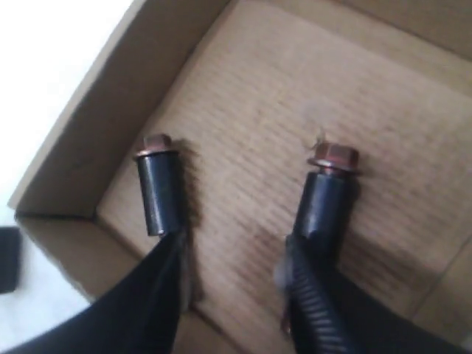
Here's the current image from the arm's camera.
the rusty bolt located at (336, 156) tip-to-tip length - 1.6 centimetres
